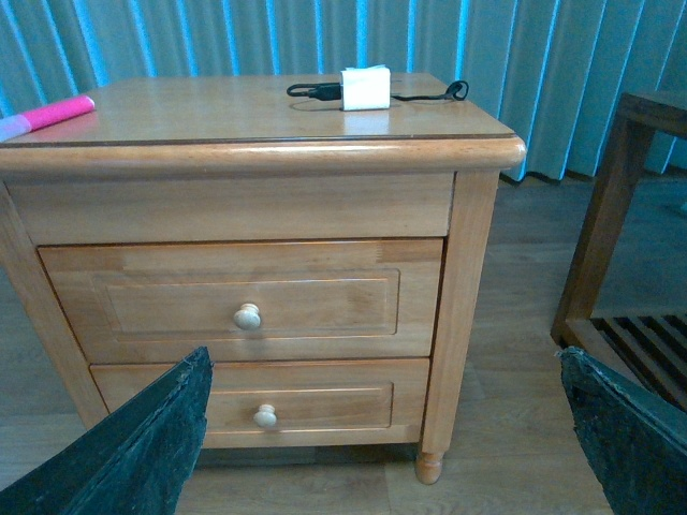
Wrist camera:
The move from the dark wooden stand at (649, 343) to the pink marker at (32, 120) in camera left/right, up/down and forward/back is 828 mm to the left, 273 mm up and 383 mm back.
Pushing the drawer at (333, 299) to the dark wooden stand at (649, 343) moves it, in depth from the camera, farther
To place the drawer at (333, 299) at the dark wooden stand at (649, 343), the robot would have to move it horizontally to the right in the image.
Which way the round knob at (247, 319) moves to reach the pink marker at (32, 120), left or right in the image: left.
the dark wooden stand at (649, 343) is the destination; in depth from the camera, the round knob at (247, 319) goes farther
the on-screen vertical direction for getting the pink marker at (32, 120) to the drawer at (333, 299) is down
